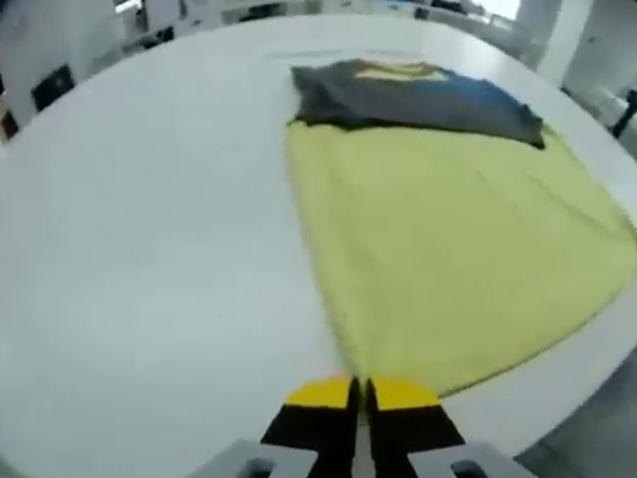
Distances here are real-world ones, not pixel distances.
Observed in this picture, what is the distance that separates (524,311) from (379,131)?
0.188 metres

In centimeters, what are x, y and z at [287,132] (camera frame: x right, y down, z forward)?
(-2.9, -9.4, 23.6)

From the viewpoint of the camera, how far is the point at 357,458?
0.304 feet

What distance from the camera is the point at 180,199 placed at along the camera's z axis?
192 mm

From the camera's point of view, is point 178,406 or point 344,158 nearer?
point 178,406

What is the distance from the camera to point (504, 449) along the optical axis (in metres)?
0.084

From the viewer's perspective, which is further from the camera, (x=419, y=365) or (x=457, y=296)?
(x=457, y=296)

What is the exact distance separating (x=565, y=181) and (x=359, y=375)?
28.8 cm

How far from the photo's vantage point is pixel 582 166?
23.0cm

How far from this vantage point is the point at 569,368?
4.05 inches

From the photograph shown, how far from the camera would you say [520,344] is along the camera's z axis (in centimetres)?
11.7

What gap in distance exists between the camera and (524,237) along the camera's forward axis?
0.161 metres

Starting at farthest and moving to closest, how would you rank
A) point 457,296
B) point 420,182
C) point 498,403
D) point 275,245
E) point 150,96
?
point 150,96
point 420,182
point 275,245
point 457,296
point 498,403

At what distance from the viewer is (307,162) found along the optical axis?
0.676 ft

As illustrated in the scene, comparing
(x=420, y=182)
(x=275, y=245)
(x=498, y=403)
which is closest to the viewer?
(x=498, y=403)

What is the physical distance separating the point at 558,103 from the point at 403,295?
61.4 cm

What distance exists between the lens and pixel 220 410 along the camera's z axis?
10.8cm

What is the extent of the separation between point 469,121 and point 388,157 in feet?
0.436

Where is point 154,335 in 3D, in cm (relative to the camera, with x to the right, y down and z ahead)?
(-9.4, 5.0, 13.1)

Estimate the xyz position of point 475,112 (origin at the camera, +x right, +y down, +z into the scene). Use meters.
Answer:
(0.179, -0.156, 0.270)

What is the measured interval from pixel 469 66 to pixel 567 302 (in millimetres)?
499

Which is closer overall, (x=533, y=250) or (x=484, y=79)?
(x=533, y=250)

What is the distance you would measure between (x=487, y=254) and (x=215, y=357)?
16.9cm
